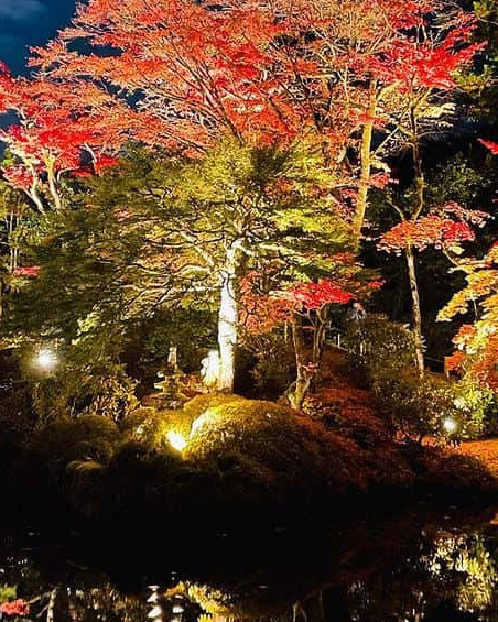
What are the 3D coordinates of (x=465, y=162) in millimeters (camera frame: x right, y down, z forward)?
(5136, -3541, 20258)

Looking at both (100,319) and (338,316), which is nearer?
(100,319)

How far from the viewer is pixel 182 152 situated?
1696cm

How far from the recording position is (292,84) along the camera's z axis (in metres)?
17.4

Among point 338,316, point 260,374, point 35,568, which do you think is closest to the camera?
point 35,568

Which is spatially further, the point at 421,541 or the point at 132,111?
the point at 132,111

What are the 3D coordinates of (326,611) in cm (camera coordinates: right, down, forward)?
(66, 254, 756)

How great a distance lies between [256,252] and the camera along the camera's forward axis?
38.9 feet

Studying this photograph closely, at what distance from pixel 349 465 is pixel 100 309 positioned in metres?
4.10

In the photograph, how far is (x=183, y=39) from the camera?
15.4 meters

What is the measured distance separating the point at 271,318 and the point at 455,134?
1265 cm

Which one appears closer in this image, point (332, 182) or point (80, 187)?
point (332, 182)

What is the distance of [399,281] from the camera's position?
71.0 ft

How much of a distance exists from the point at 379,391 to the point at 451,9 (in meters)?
7.73

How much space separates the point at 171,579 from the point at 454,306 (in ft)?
23.1

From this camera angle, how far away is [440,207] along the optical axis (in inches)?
707

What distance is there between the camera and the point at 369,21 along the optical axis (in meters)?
16.3

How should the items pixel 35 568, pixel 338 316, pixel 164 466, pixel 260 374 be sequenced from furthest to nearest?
pixel 338 316, pixel 260 374, pixel 164 466, pixel 35 568

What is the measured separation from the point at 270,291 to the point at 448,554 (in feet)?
15.1

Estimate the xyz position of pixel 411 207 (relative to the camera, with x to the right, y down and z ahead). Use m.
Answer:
(3.68, -2.36, 19.41)

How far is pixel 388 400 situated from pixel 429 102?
6.71 metres

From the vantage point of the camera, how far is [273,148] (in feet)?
37.7

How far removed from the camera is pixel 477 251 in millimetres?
20681
